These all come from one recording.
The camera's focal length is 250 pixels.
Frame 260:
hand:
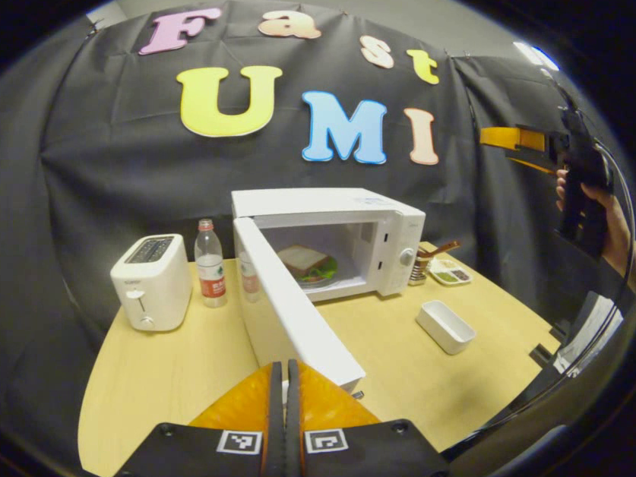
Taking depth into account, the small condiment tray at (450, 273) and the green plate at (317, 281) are 20.6 in apart.
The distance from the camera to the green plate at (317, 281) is 25.0 in.
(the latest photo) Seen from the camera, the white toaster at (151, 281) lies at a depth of 14.7 in.
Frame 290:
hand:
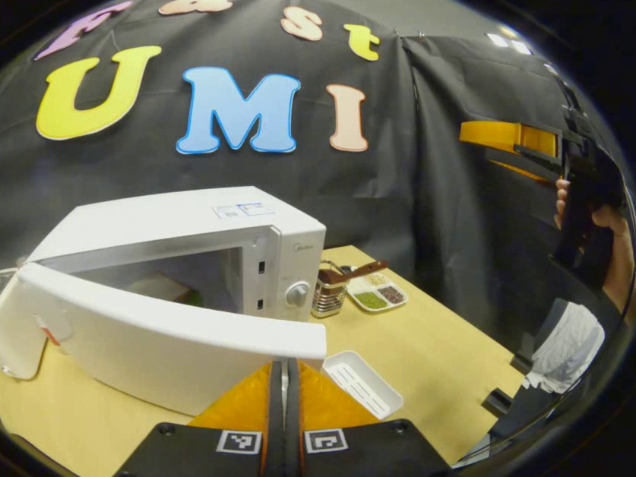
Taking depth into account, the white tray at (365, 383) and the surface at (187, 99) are 32.7 in apart.
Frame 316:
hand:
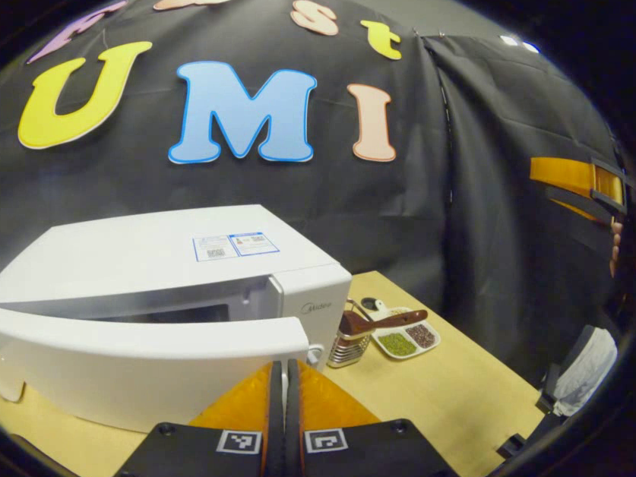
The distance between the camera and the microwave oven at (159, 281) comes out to 6.6 in.
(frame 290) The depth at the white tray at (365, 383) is 14.0 in.
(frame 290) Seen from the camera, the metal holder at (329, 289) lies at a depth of 20.2 in.
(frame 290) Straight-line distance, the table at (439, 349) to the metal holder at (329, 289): 12.9 in.
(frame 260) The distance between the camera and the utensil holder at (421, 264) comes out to 27.8 in.
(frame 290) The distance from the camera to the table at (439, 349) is 18.8 in.
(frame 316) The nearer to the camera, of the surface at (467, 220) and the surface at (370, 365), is the surface at (370, 365).
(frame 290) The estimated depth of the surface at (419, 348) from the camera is 18.9 in.
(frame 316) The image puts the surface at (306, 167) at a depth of 23.8 in.
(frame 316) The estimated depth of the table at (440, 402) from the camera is 12.5 in.
